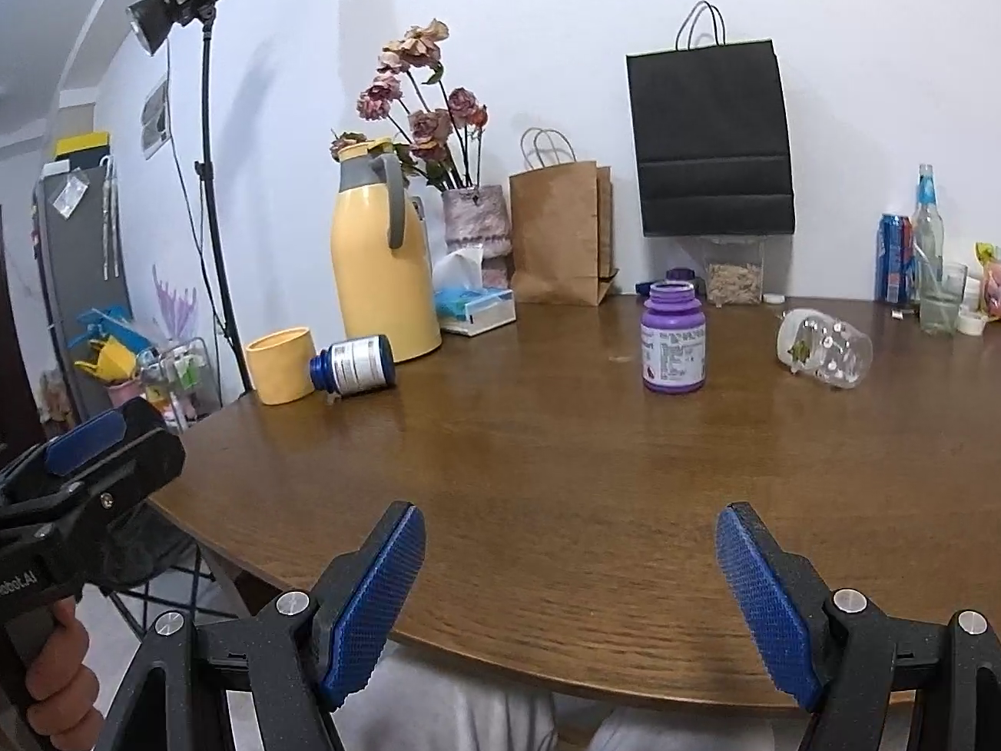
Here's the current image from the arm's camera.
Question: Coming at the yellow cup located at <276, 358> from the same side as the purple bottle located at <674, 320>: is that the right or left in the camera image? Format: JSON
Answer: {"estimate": "right"}

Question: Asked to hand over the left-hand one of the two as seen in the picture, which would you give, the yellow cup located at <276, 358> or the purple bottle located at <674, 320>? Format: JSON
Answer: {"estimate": "the yellow cup"}

